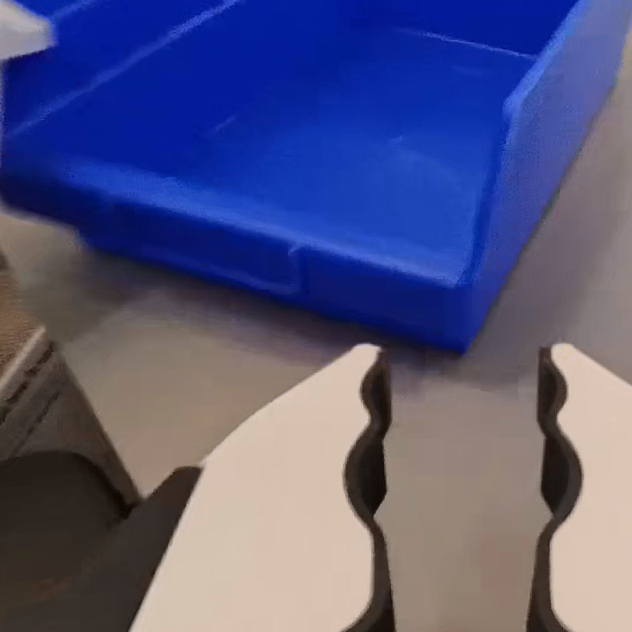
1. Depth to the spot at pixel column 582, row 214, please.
Roughly 30.0 centimeters.
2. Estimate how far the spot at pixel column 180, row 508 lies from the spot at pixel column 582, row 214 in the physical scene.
Roughly 26.8 centimeters.
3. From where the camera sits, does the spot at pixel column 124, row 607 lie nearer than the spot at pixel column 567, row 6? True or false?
True.
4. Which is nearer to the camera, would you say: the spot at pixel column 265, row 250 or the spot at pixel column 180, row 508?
The spot at pixel column 180, row 508.
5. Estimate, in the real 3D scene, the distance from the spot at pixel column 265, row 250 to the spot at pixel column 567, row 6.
Roughly 27.9 centimeters.
